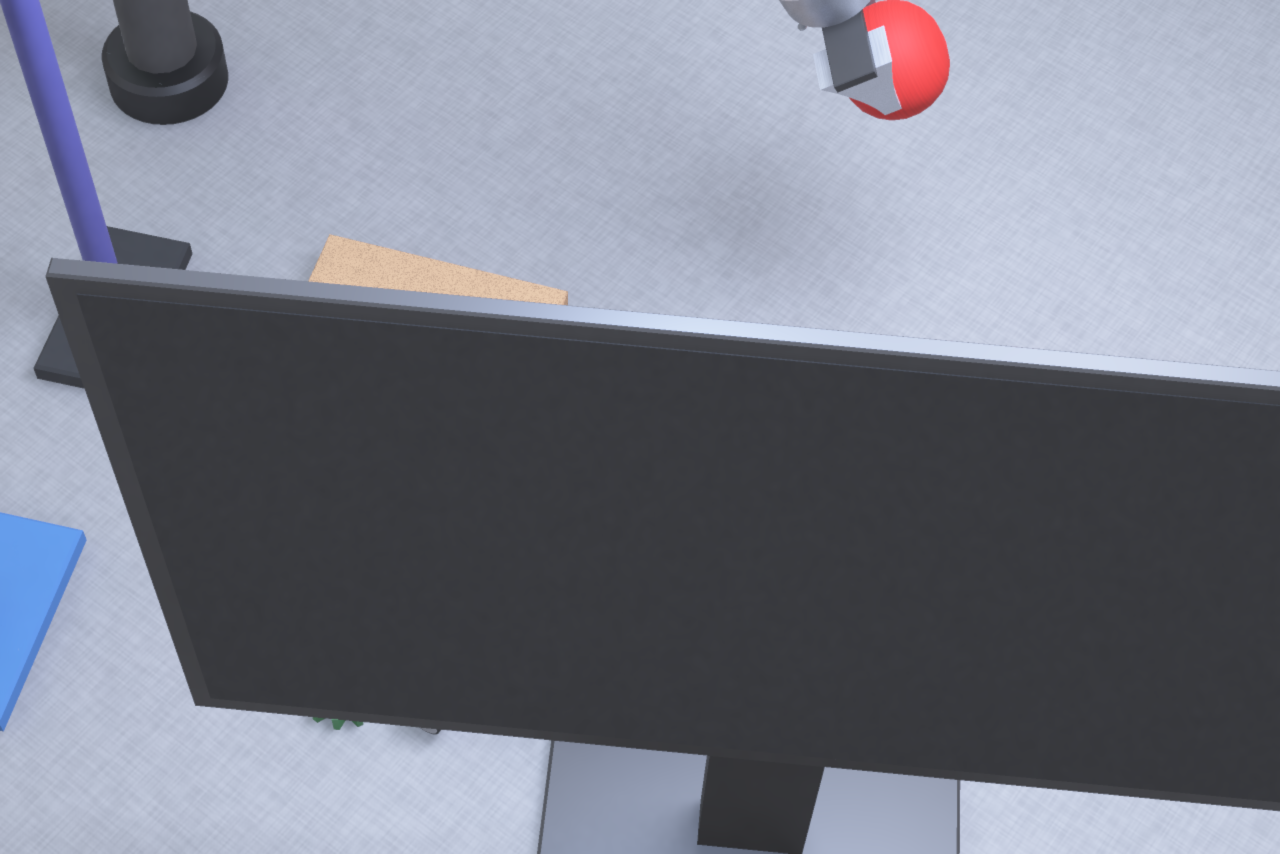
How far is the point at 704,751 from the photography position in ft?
3.15

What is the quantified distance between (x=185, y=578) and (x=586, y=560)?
17.4 cm

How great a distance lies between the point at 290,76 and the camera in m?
1.37

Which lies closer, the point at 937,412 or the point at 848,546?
the point at 937,412

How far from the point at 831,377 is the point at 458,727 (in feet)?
1.12

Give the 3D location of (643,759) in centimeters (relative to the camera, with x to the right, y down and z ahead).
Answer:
(0.2, 17.8, 110.5)

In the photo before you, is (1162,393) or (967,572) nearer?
(1162,393)

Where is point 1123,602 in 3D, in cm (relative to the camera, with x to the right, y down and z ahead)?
(18.8, 6.8, 80.5)

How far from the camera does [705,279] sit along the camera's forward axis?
129.3cm

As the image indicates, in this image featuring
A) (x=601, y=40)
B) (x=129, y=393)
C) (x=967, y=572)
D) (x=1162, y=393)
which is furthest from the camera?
(x=601, y=40)

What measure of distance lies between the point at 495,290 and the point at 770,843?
0.38 metres

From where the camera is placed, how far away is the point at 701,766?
1.10 metres

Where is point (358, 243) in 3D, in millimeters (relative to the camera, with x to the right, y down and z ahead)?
(-173, -112, 1269)

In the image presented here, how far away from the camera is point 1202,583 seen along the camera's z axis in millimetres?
787

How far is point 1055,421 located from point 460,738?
1.665 ft

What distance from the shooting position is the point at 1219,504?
0.74 meters

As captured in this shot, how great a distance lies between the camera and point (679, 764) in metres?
1.10

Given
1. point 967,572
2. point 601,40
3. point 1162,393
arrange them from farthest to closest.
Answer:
point 601,40
point 967,572
point 1162,393

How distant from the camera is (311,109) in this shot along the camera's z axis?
1.36 metres

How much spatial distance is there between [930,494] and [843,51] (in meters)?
0.37

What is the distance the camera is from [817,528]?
0.78 meters

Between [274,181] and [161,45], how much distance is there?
4.30 inches

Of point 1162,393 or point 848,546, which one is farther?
point 848,546
